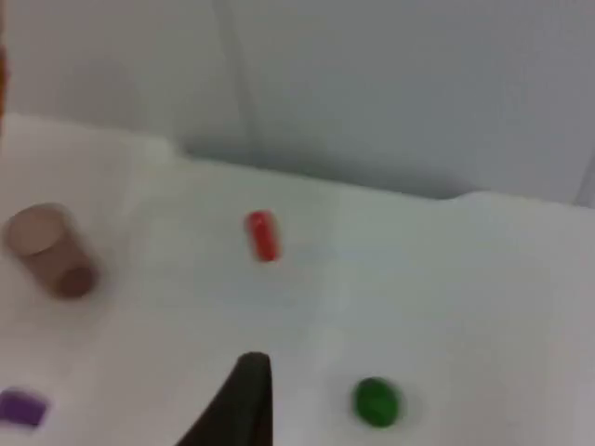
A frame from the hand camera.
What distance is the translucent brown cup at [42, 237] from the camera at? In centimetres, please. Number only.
57.8
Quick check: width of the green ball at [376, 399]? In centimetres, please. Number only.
4.1
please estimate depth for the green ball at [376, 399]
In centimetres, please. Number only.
48.1
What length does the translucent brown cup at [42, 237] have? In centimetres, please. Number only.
10.6
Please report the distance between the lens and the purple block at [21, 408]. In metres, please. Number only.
0.541
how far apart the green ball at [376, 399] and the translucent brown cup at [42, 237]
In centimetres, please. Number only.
36.6
